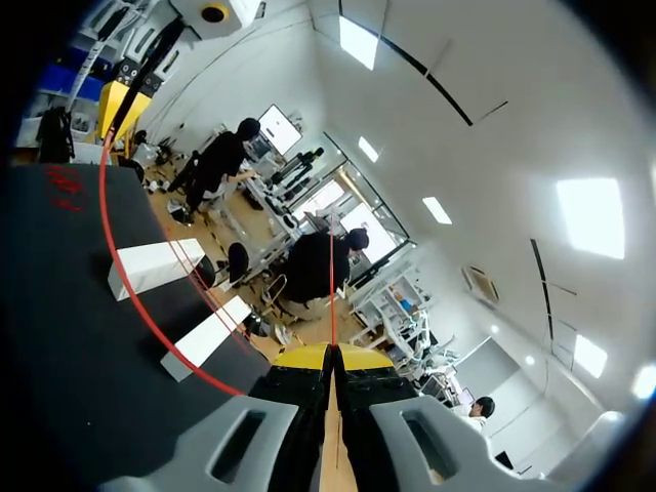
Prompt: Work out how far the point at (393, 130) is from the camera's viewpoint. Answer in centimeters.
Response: 281

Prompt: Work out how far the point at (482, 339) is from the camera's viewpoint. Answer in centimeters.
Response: 469

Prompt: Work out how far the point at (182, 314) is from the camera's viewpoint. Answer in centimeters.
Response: 45

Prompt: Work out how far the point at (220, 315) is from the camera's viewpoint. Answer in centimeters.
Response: 45

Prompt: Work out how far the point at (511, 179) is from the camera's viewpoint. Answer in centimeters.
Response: 134

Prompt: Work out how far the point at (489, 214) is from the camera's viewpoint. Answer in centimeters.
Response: 204

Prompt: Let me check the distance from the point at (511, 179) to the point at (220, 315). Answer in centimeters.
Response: 218

